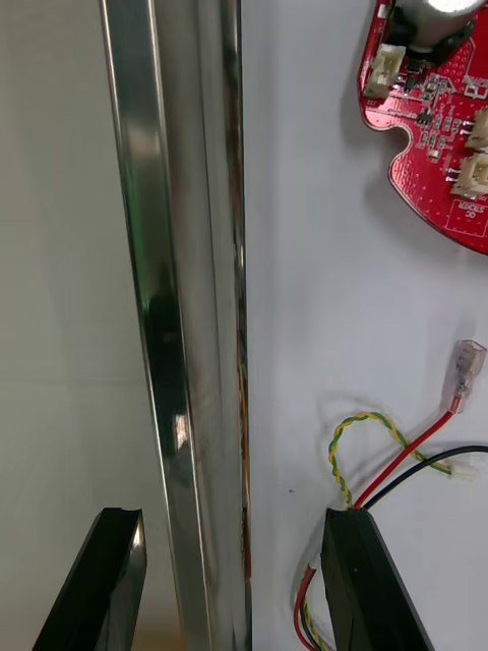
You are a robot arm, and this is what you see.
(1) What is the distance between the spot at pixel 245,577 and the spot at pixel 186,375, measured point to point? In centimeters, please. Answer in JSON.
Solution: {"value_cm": 11.1}
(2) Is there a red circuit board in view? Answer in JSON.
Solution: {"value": true}
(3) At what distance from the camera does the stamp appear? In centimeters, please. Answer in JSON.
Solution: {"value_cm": null}
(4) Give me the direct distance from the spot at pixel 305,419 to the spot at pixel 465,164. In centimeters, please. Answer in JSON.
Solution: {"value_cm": 9.0}
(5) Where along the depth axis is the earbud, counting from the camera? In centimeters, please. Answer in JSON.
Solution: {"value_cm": null}
